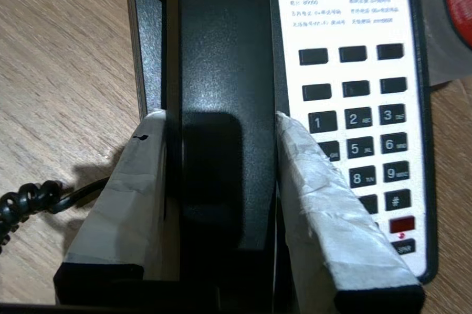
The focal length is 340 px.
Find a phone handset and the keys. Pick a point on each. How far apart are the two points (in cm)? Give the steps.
Phone handset: at (224, 51), depth: about 10.2 cm
Keys: at (355, 119), depth: about 17.5 cm
Gap across the image: about 7.7 cm
Depth gap = 17.5 - 10.2 = 7.3 cm
Straight-line distance = sqrt(gap across the image^2 + depth gap^2) = sqrt(7.7^2 + 7.3^2) = 10.6 cm
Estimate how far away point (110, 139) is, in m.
0.198
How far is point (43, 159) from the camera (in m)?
0.192
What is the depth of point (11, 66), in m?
0.192
